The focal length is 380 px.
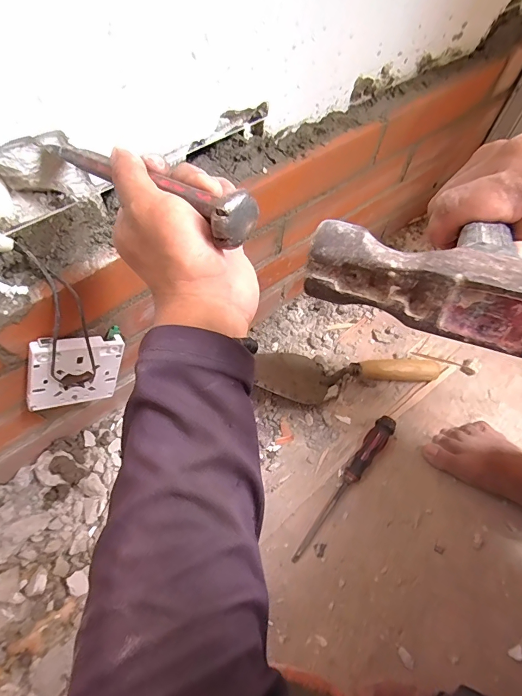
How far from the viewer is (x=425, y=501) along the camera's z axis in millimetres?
521

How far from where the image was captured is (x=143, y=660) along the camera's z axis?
150 mm

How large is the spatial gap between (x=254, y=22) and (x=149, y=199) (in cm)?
24.0

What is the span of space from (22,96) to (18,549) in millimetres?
493

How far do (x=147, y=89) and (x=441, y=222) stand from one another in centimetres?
24.9

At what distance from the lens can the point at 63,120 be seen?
0.283 meters

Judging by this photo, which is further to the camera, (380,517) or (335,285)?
(380,517)

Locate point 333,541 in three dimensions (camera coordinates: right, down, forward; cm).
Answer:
(9.3, 25.0, 49.4)

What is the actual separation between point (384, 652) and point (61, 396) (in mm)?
468

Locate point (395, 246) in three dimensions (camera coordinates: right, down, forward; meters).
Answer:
(0.261, -0.198, 0.741)

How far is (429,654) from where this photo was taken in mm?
440

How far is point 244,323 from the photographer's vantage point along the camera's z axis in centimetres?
22.2

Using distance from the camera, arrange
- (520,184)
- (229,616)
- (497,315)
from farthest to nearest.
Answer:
(520,184) > (229,616) > (497,315)

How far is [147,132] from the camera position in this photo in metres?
0.328

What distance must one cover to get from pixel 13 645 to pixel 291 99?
0.674 m

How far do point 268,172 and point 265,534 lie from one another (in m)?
0.447

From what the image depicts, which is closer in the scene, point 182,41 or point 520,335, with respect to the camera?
point 520,335

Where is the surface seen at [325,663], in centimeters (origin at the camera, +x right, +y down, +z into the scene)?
(7.4, 35.8, 43.5)

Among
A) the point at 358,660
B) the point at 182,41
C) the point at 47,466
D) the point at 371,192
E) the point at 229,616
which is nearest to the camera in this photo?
the point at 229,616

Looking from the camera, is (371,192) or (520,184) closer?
(520,184)

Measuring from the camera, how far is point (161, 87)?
308mm

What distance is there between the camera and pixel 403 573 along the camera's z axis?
0.483 meters

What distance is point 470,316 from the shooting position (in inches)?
4.88
